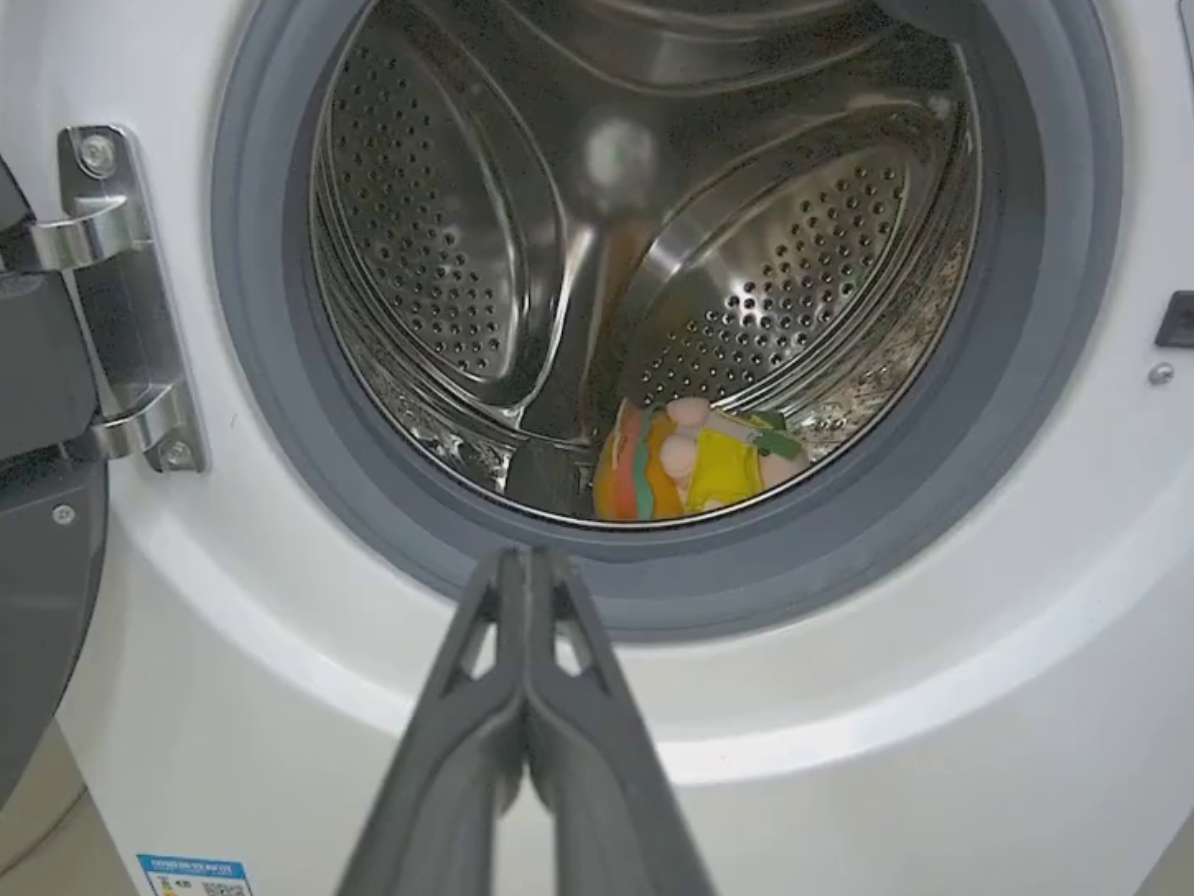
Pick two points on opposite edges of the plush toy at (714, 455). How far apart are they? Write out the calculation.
Physical size ≈ 15.1 cm
Opposite edges: (600, 464), (803, 449)
Size in pixels = √((803 - 600)² + (464 - 449)²) = 204 px
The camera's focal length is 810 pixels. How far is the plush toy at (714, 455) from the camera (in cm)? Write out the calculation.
Distance = focal length × physical size / size in pixels = 810 × 15.1 / 204 = 60.0 cm
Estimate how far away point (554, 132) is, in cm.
63.7
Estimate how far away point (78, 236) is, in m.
0.283
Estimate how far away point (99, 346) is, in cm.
33.0
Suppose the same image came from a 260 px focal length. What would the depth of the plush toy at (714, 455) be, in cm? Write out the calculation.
Distance = focal length × physical size / size in pixels = 260 × 15.1 / 204 = 19.2 cm
